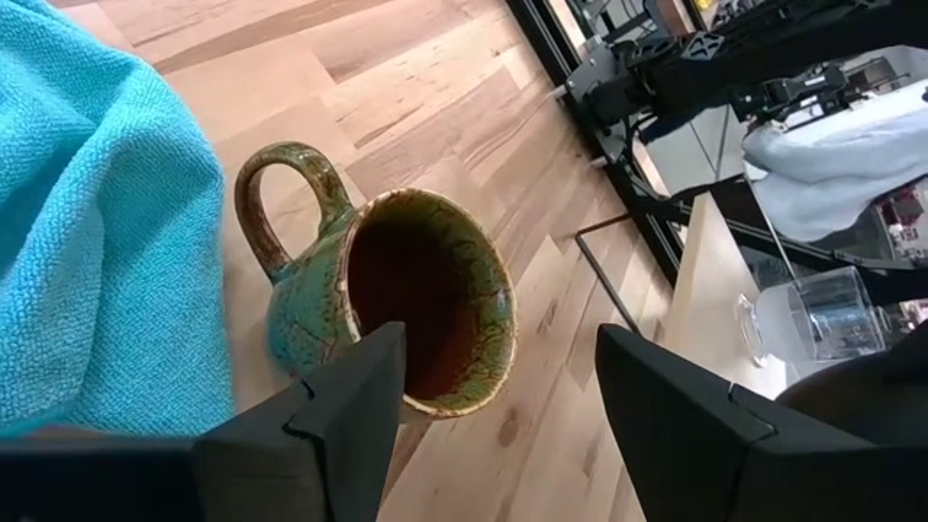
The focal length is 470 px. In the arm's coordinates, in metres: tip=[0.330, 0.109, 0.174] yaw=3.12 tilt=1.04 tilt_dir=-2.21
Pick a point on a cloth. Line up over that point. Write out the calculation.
Cloth: at (113, 355)
Where the gripper would land: (223, 417)
Gap right in the image ≈ -0.054 m
Gap up in the image ≈ 0.019 m
Image right, in the arm's axes = (cos(yaw), sin(yaw)) = (cos(3.12), sin(3.12)) = (-1.000, 0.022)
Image up, in the arm's axes = (-sin(yaw), cos(yaw)) = (-0.022, -1.000)
Move = gap right × image right + gap up × image up = -0.054 × (-1.000, 0.022) + 0.019 × (-0.022, -1.000) = (0.054, -0.020) m
Goal = tip + move = (0.330, 0.109) + (0.054, -0.020) = (0.384, 0.089) m
Distance to move = √(0.054² + (-0.020)²) = 0.058 m
Lined up before moving (within 0.02 m)? 0.058 ≥ 0.02, so no
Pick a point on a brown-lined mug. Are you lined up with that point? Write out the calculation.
Brown-lined mug: at (400, 263)
Where the gripper would land: (223, 417)
Gap right in the image ≈ 0.054 m
Gap up in the image ≈ 0.080 m
Image right, in the arm's axes = (cos(yaw), sin(yaw)) = (cos(3.12), sin(3.12)) = (-1.000, 0.022)
Image up, in the arm's axes = (-sin(yaw), cos(yaw)) = (-0.022, -1.000)
Move = gap right × image right + gap up × image up = 0.054 × (-1.000, 0.022) + 0.080 × (-0.022, -1.000) = (-0.056, -0.079) m
Goal = tip + move = (0.330, 0.109) + (-0.056, -0.079) = (0.274, 0.030) m
Distance to move = √((-0.056)² + (-0.079)²) = 0.097 m
Lined up (within 0.02 m)? 0.097 ≥ 0.02, so no
